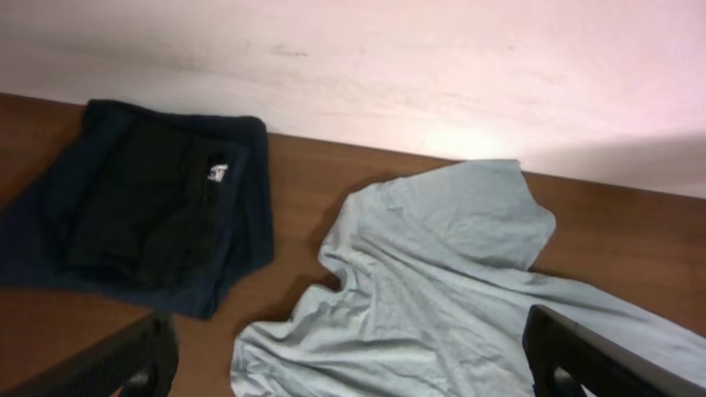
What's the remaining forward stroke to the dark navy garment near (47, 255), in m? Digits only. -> 0.250
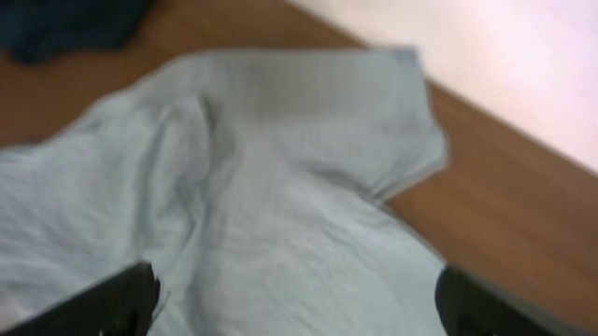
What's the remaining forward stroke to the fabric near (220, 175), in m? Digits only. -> 0.209
